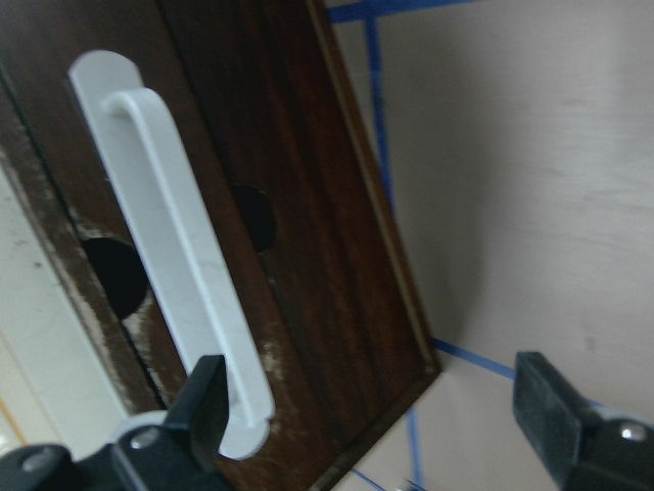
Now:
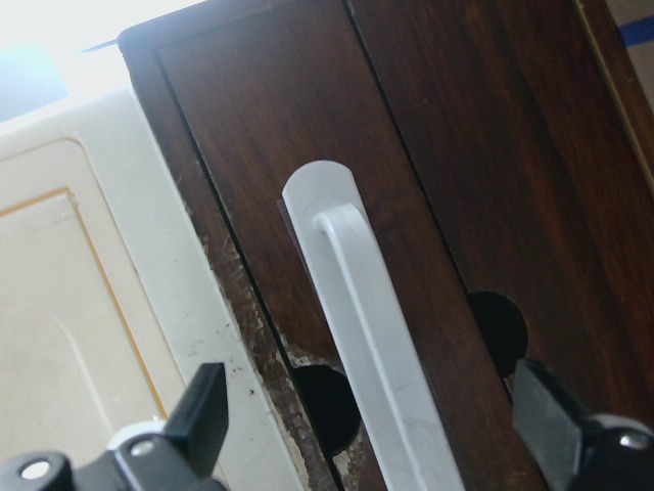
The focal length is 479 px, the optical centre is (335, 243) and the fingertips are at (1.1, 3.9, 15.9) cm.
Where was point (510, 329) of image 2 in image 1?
[262, 216]
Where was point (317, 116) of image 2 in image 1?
[101, 10]
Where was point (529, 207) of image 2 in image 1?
[274, 125]
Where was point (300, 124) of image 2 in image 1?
[86, 14]
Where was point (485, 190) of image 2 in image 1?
[243, 107]
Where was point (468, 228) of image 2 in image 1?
[231, 134]
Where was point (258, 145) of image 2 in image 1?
[41, 24]
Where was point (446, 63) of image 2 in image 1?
out of view
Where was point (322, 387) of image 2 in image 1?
[111, 258]
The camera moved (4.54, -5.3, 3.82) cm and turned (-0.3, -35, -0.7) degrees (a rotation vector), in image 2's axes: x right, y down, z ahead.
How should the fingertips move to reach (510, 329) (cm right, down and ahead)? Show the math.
In image 1: (262, 216)
Lens distortion: small
Without the rotation = (262, 216) rotated by (0.3, 35, 0.7) degrees = (573, 211)
Parallax in y = 211 - 329 = -118 px
Pixels from centre = 211 - 243 = -32 px
Depth = (focal length * move down - pixels from centre * move ahead) / parallax = (479 * (-5.3) - (-32) * 3.82) / (-118) = (-2538.7 - (-122.24)) / (-118) = -2416.46 / (-118) = 20.5 cm
Right of the camera = (x - centre x) * depth / focal length = (510 - 335) * 20.5 / 479 = 7.5 cm
Down from the camera = (y - centre y) * depth / focal length = (329 - 243) * 20.5 / 479 = 3.7 cm
Offset = (right, down, depth) - fingertips = (7.5, 3.7, 20.5) - (1.1, 3.9, 15.9) = (6.4, -0.2, 4.6) cm
Between the fingers? no
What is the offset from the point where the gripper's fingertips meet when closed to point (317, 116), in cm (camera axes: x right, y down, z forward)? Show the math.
In image 1: (101, 10)
Lens distortion: small
Without the rotation = (101, 10) rotated by (0.3, 35, 0.7) degrees = (413, 27)
Parallax in x = 413 - 317 = 96 px
Pixels from centre = 413 - 335 = 78 px
Depth = (focal length * move right - pixels from centre * move ahead) / parallax = (479 * 4.54 - 78 * 3.82) / 96 = (2174.66 - 297.96) / 96 = 1876.7 / 96 = 19.5 cm
Right of the camera = (x - centre x) * depth / focal length = (317 - 335) * 19.5 / 479 = -0.7 cm
Down from the camera = (y - centre y) * depth / focal length = (116 - 243) * 19.5 / 479 = -5.2 cm
Offset = (right, down, depth) - fingertips = (-0.7, -5.2, 19.5) - (1.1, 3.9, 15.9) = (-1.8, -9.1, 3.6) cm
Between the fingers? no
